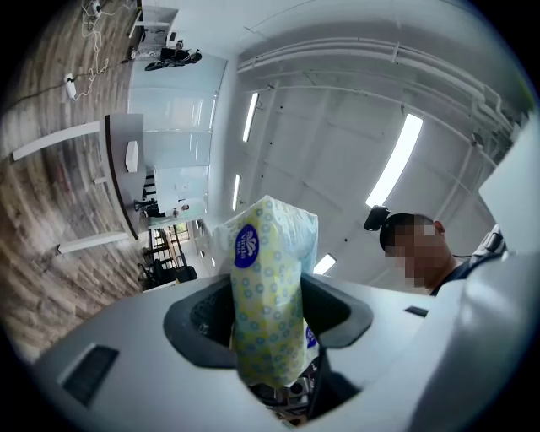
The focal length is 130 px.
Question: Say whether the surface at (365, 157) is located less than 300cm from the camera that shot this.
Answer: Yes

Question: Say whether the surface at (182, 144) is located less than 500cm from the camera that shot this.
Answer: Yes

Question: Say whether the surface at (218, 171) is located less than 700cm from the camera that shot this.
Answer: Yes

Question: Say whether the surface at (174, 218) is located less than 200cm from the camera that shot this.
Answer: No

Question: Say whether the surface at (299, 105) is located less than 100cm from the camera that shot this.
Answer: No

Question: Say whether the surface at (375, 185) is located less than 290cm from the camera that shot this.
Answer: Yes

